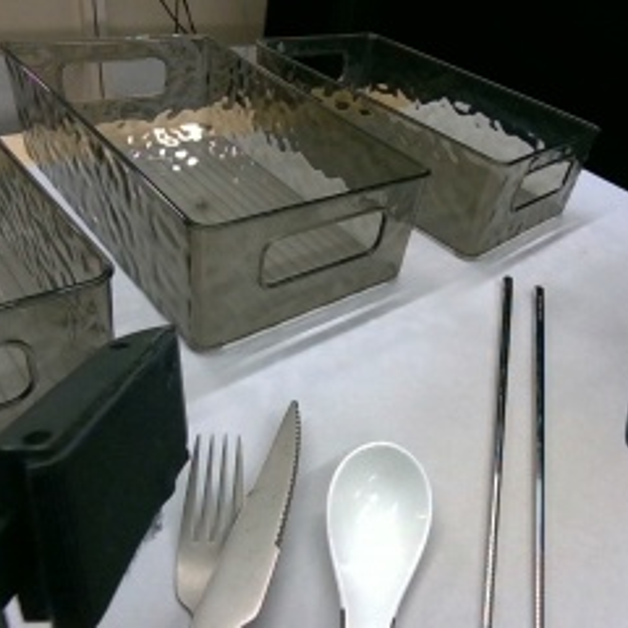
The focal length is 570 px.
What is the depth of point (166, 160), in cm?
43.7
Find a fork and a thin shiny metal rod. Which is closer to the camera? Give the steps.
Fork: at (210, 506), depth ~ 22.6 cm
Thin shiny metal rod: at (508, 281), depth ~ 38.7 cm
Depths: 22.6 < 38.7
Closer: fork
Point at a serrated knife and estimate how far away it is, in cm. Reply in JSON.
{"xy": [231, 605], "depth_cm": 19.6}
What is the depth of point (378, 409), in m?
0.28
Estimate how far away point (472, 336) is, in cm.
34.4
